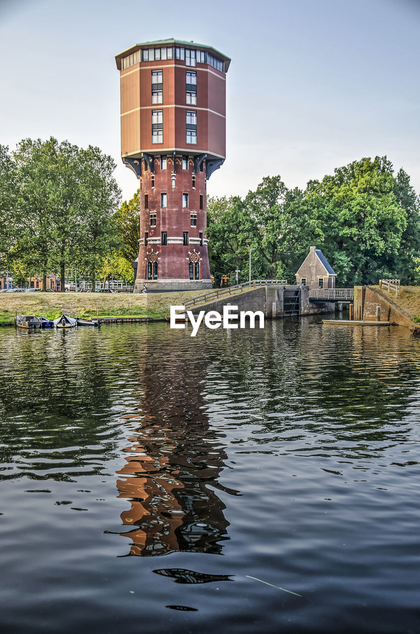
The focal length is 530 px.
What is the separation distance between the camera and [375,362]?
89.7 feet

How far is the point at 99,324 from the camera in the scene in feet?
185

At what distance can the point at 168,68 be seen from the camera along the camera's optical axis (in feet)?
243

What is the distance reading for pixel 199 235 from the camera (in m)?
79.0

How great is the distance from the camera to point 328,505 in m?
9.20

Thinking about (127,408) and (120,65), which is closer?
(127,408)

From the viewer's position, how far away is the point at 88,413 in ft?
53.8

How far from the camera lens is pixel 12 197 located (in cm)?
7012

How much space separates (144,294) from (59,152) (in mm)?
24986

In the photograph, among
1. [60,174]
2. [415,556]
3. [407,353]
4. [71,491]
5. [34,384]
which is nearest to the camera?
[415,556]

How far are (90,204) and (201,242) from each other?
17.1m

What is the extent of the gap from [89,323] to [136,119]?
34666mm

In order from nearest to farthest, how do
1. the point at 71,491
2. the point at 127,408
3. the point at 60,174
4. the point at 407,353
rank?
1. the point at 71,491
2. the point at 127,408
3. the point at 407,353
4. the point at 60,174

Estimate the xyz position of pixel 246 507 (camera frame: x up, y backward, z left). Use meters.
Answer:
(-3.31, -9.12, -0.64)

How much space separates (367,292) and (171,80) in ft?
134

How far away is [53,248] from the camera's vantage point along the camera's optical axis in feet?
236

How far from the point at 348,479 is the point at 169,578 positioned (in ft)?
16.2

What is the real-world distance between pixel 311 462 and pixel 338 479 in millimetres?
1117

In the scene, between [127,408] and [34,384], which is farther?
[34,384]

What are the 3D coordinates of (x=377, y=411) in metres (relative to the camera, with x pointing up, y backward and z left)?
(-2.93, -16.23, -5.18)

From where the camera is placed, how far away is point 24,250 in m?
71.6

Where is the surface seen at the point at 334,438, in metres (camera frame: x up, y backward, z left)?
(-3.09, -13.36, -3.17)
